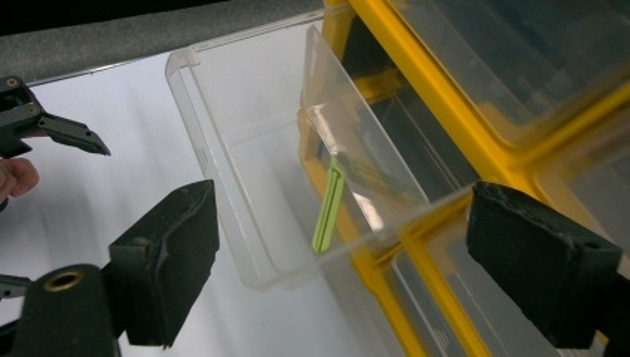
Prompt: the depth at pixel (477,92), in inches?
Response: 5.2 inches

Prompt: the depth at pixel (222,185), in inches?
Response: 5.2 inches

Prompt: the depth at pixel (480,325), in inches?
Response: 7.0 inches

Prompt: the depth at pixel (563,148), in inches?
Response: 4.4 inches

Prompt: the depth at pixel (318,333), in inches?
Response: 11.2 inches

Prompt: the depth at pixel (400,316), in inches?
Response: 10.8 inches

